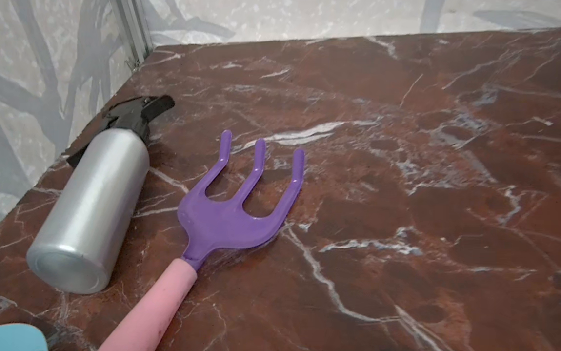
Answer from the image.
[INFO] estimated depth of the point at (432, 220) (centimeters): 22
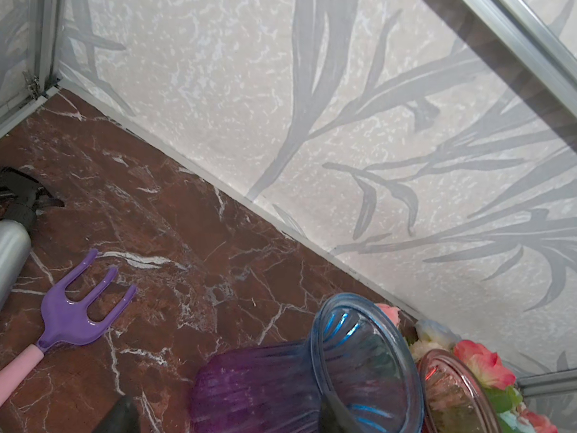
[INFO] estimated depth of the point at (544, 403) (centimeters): 87
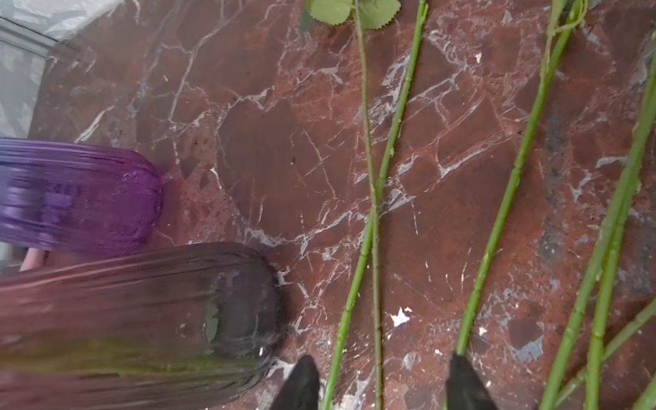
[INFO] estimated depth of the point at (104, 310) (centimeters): 23
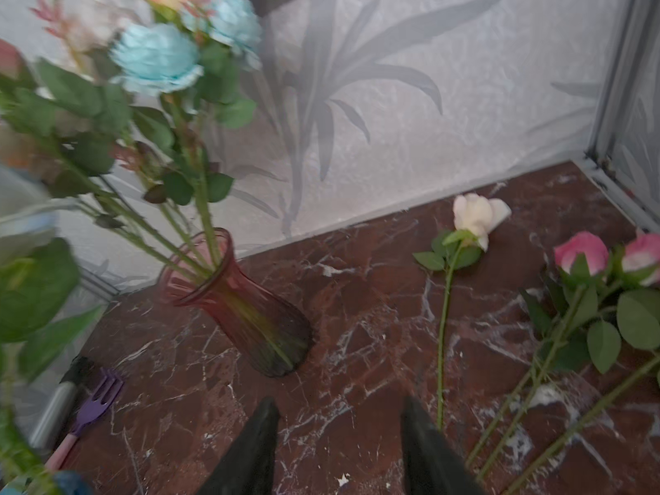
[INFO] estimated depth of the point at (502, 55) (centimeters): 40
